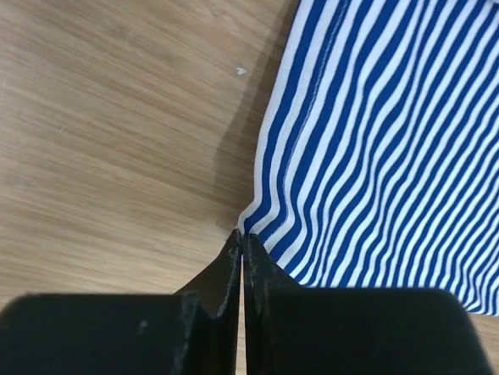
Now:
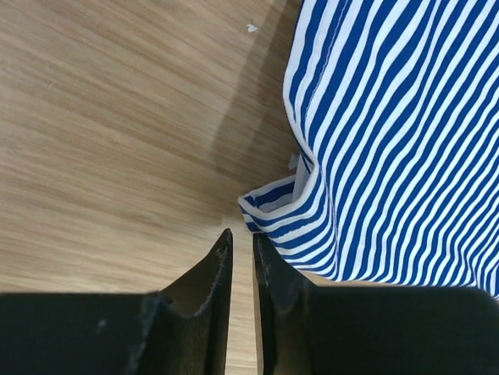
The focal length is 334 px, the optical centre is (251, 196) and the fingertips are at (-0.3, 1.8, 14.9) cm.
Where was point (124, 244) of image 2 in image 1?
[128, 269]
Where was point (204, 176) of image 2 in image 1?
[201, 204]
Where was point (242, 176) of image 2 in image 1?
[236, 202]
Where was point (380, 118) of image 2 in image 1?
[373, 145]
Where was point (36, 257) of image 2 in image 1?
[50, 282]
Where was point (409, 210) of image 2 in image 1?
[406, 231]
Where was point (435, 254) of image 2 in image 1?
[435, 273]
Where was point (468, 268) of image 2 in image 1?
[470, 286]
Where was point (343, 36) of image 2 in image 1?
[329, 74]
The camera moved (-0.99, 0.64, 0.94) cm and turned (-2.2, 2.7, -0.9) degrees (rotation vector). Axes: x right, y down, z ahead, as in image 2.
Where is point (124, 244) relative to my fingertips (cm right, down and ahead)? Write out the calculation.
Match in image 1: (128, 269)
Lens distortion: small
Without the rotation = (128, 269) rotated by (2.2, -2.7, 0.9) degrees = (110, 255)
Disparity in x = 110 − 124 = -14 px
Pixels from centre = 110 − 251 = -141 px
Depth = (focal length × move right − pixels from centre × move ahead) ÷ disparity = (334 × (-0.99) − (-141) × 0.94) ÷ (-14) = (-330.66 − (-132.54)) ÷ (-14) = -198.12 ÷ (-14) = 14.2 cm
Right of the camera = (x − centre x) × depth ÷ focal length = (124 − 251) × 14.2 ÷ 334 = -5.4 cm
Down from the camera = (y − centre y) × depth ÷ focal length = (244 − 196) × 14.2 ÷ 334 = 2.0 cm
Offset = (right, down, depth) − fingertips = (-5.4, 2.0, 14.2) − (-0.3, 1.8, 14.9) = (-5.1, 0.2, -0.7) cm
Would closing now pinch that exact spot? no
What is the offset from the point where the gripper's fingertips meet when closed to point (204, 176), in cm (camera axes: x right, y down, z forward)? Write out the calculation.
Match in image 1: (201, 204)
Lens distortion: small
Without the rotation = (201, 204) rotated by (2.2, -2.7, 0.9) degrees = (185, 190)
Disparity in x = 185 − 204 = -19 px
Pixels from centre = 185 − 251 = -66 px
Depth = (focal length × move right − pixels from centre × move ahead) ÷ disparity = (334 × (-0.99) − (-66) × 0.94) ÷ (-19) = (-330.66 − (-62.04)) ÷ (-19) = -268.62 ÷ (-19) = 14.1 cm
Right of the camera = (x − centre x) × depth ÷ focal length = (204 − 251) × 14.1 ÷ 334 = -2.0 cm
Down from the camera = (y − centre y) × depth ÷ focal length = (176 − 196) × 14.1 ÷ 334 = -0.8 cm
Offset = (right, down, depth) − fingertips = (-2.0, -0.8, 14.1) − (-0.3, 1.8, 14.9) = (-1.7, -2.6, -0.8) cm
Would closing now pinch that exact spot? no
